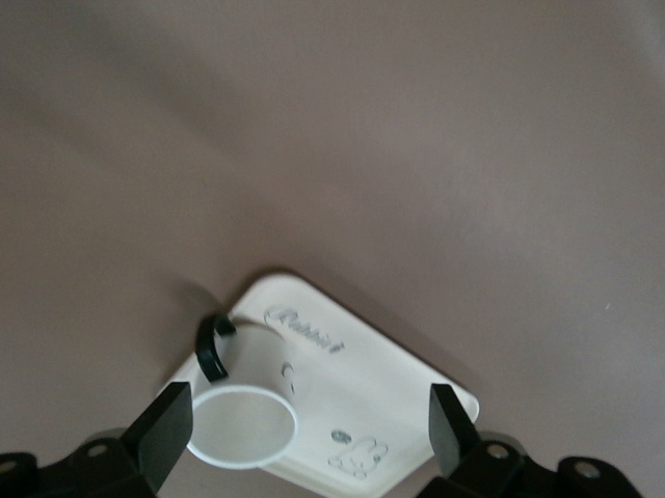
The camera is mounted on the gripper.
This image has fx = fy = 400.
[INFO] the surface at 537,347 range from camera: 43.5 centimeters
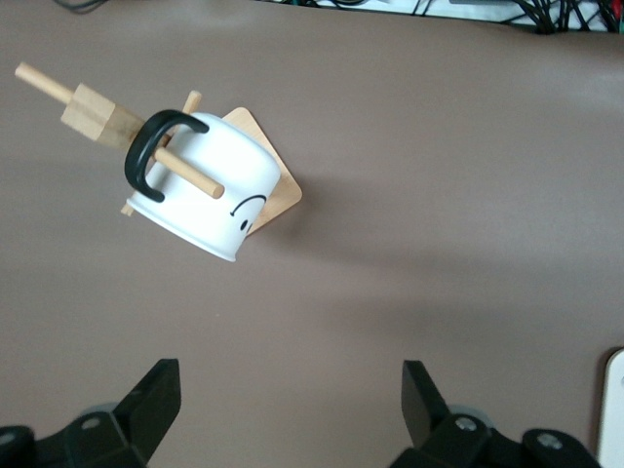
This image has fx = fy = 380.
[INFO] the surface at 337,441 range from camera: 56.1 centimeters
